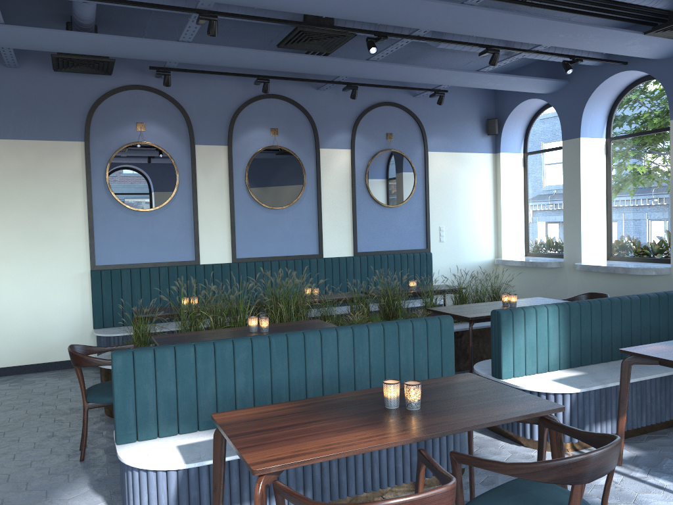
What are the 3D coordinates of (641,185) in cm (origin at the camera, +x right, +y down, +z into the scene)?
(397, -87, 757)

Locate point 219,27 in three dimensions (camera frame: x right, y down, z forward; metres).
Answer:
(-1.35, -2.57, 6.69)

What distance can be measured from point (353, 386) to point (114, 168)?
15.6 ft

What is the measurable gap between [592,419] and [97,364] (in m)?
3.41

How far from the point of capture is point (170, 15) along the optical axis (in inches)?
246

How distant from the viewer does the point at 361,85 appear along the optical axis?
778 centimetres

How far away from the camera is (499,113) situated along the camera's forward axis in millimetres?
9285

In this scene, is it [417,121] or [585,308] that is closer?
[585,308]

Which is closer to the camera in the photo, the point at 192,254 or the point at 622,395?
the point at 622,395

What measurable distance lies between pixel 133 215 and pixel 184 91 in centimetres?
169

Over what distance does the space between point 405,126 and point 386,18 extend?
12.1 ft

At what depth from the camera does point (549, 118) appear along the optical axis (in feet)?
29.4

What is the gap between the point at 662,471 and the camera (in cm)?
364

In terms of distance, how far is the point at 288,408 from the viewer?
2708 millimetres

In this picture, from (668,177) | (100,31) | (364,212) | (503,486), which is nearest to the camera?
(503,486)

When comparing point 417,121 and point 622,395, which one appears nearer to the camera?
point 622,395

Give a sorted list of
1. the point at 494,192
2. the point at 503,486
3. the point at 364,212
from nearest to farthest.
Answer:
the point at 503,486
the point at 364,212
the point at 494,192

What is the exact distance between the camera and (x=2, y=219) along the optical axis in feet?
21.6

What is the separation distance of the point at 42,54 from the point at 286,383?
5395mm

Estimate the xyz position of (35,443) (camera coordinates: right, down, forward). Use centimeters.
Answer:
(-231, 146, 446)

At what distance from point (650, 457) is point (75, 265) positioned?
6121mm

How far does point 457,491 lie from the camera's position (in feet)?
7.35

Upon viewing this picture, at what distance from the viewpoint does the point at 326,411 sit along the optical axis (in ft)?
8.64
